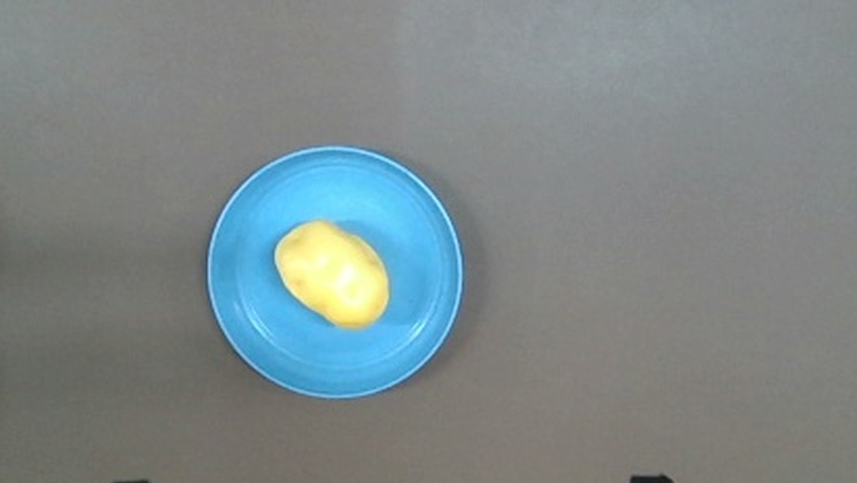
Question: 0.09 m of clearance, enough for the potato?
Answer: yes

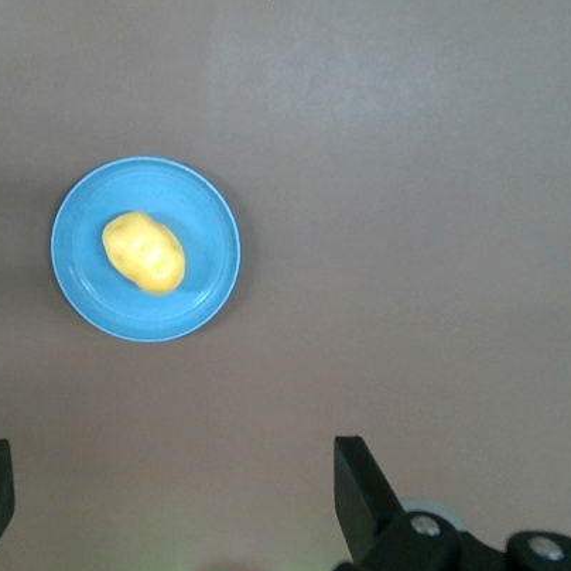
Question: 0.08 m of clearance, enough for the blue plate?
Answer: no

